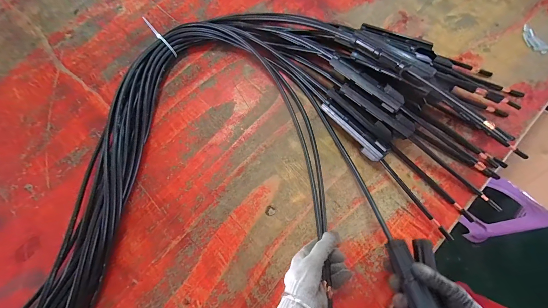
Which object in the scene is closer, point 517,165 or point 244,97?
point 244,97

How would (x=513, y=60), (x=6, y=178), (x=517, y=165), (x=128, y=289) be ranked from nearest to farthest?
(x=128, y=289) → (x=6, y=178) → (x=513, y=60) → (x=517, y=165)

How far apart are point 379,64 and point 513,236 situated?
122.1 cm

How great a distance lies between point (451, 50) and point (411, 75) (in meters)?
0.246

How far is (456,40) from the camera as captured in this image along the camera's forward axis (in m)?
0.575

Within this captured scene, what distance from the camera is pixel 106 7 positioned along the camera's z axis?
64.6 centimetres

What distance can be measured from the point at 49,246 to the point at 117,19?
1.777 ft

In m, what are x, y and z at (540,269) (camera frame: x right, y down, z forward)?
(1.154, 0.501, 1.078)

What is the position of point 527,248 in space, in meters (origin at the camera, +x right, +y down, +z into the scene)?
(1.122, 0.420, 1.105)

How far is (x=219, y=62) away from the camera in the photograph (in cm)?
57.8

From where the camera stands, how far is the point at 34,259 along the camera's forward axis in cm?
44.8

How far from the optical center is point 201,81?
1.844ft

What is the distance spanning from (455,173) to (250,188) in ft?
1.252

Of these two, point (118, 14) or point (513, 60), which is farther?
point (118, 14)

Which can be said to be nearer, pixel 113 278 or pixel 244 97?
pixel 113 278

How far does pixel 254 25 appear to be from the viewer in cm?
56.8

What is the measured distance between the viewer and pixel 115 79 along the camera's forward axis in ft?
1.879

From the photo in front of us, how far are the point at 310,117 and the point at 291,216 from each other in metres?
0.207

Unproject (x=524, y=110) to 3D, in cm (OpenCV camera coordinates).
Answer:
(51.3, -8.9, 51.0)

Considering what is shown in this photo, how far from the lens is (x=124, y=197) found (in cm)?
45.7

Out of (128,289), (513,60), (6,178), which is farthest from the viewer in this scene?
(513,60)

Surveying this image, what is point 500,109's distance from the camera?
506 millimetres

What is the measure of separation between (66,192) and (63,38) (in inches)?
15.72
